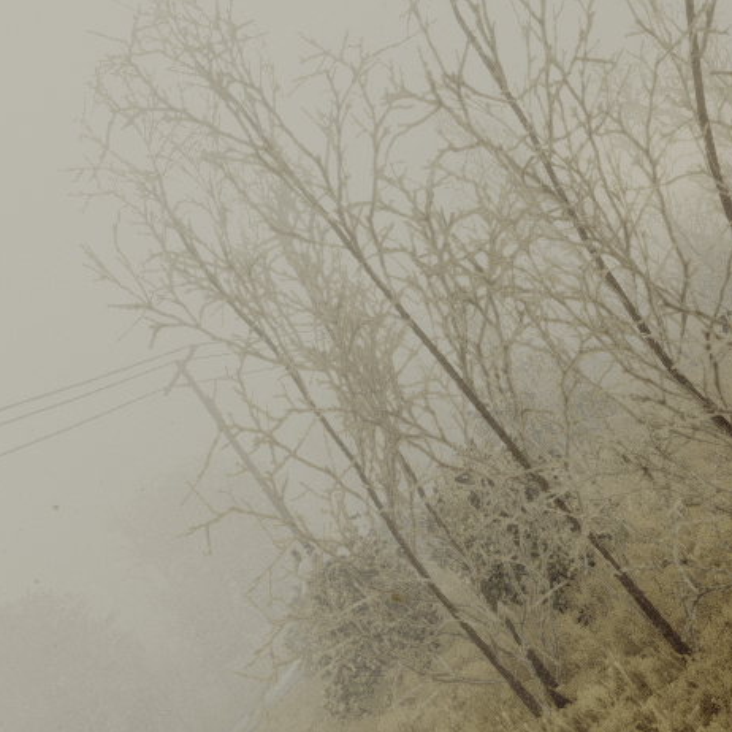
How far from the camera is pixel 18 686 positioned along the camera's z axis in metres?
26.5

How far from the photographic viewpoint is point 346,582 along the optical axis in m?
12.2

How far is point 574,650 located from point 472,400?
4366 millimetres

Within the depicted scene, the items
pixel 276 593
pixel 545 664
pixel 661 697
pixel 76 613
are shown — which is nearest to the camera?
pixel 661 697

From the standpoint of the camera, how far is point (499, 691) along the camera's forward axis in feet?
25.8

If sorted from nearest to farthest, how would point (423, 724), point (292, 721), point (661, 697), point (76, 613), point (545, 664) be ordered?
1. point (661, 697)
2. point (545, 664)
3. point (423, 724)
4. point (292, 721)
5. point (76, 613)

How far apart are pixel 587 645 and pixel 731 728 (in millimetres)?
3137

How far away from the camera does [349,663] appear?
11563 millimetres

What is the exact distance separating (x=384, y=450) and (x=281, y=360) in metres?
2.04

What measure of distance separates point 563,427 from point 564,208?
3053 mm

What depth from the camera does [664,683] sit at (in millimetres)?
5825

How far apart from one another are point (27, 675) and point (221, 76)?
32.2 m

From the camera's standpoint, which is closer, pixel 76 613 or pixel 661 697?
pixel 661 697

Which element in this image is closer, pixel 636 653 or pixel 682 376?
pixel 682 376

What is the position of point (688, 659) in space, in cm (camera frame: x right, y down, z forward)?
(344, 314, 536)

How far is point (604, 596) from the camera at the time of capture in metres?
7.92

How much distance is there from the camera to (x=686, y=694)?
4.93m

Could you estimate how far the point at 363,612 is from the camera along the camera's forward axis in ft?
37.7

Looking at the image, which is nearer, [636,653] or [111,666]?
[636,653]

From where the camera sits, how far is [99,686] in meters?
30.4
